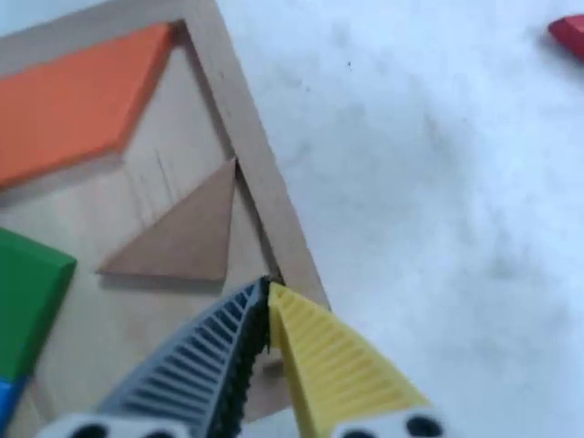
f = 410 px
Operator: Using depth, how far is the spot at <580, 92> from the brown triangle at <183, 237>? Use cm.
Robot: 13.1
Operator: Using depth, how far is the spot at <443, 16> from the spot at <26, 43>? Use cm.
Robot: 11.9
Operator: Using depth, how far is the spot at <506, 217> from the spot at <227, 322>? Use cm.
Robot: 9.1
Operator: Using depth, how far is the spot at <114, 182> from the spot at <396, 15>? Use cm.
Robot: 9.7
